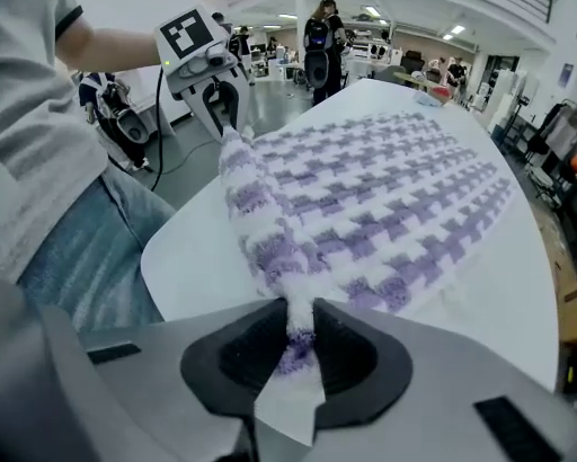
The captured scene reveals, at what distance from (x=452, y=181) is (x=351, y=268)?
0.853ft

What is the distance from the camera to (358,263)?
0.500 ft

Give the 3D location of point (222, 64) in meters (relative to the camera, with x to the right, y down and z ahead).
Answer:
(-0.099, -0.235, 0.172)

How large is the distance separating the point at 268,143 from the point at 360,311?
1.016 feet

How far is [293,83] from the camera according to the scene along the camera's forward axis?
11.529ft

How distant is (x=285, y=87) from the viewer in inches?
132.80

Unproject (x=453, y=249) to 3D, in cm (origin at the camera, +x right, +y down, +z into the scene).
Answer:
(19.7, 2.7, 15.4)

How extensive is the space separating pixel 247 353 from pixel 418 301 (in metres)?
0.17

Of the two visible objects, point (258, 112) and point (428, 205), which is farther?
point (258, 112)

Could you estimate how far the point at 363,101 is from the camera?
436 mm

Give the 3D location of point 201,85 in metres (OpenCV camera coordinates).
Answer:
(-0.128, -0.203, 0.178)

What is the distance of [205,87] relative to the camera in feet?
0.60

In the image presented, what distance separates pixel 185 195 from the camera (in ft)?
5.13

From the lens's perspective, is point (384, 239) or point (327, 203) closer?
point (384, 239)

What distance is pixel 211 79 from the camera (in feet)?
0.59

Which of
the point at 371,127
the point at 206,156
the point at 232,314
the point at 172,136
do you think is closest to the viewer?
the point at 232,314

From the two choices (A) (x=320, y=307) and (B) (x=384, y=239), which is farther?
(B) (x=384, y=239)

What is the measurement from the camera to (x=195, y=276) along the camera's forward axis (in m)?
0.18

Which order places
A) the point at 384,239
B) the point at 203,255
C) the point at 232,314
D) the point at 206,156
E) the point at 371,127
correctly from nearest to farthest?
the point at 232,314 → the point at 384,239 → the point at 203,255 → the point at 371,127 → the point at 206,156

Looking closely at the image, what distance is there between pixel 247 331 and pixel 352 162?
0.27 meters

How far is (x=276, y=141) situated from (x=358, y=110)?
287 millimetres

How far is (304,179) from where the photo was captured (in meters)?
0.23

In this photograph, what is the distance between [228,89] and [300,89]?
4283mm
